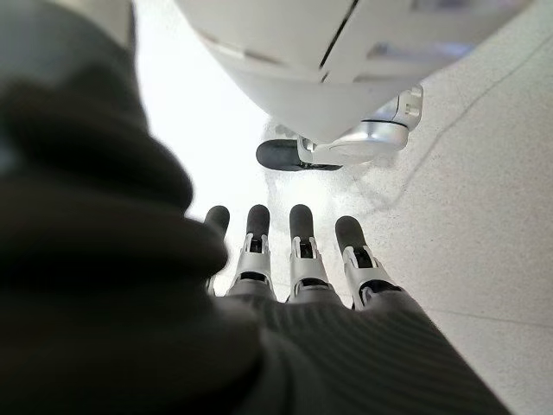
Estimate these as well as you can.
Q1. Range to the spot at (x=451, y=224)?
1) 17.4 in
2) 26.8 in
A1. 1

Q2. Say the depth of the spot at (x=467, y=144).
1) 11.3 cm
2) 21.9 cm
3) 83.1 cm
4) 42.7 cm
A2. 4

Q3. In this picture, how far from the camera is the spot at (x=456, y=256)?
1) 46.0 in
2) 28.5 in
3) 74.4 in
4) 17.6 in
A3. 4

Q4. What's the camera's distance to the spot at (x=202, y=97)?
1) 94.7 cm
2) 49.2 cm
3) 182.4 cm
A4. 2

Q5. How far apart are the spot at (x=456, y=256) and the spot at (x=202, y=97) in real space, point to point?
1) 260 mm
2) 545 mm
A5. 2

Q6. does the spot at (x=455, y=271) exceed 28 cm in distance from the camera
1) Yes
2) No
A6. 1

